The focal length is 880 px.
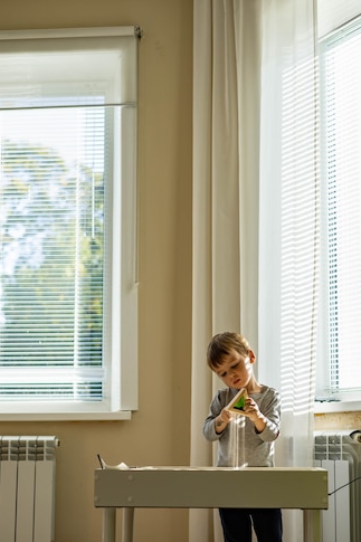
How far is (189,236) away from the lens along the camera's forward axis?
4597 millimetres

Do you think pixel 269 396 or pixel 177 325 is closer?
pixel 269 396

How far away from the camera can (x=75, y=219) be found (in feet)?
15.8

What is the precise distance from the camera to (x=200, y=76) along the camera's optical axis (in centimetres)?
453

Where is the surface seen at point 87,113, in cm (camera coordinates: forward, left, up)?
(487, 51, 87)

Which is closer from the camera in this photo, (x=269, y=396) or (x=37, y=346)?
(x=269, y=396)

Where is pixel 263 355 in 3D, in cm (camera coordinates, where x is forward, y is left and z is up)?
(407, -38, -39)

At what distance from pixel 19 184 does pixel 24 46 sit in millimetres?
746

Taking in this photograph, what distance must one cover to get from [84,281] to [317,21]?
179 centimetres

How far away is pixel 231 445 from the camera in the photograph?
3.39 m

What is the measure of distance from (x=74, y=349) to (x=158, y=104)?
54.4 inches

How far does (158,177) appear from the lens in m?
4.66

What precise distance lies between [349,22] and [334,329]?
58.1 inches

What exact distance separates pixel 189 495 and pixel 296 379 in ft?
4.23

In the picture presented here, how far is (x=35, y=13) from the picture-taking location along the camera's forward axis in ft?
16.1

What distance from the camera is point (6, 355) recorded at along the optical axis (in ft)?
15.6

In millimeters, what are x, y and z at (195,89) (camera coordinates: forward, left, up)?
(4542, -75, 928)

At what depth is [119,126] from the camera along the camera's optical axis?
4785mm

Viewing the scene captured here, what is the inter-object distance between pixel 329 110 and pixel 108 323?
159cm

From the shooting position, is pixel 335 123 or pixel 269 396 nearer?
pixel 269 396

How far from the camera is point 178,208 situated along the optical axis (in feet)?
15.2
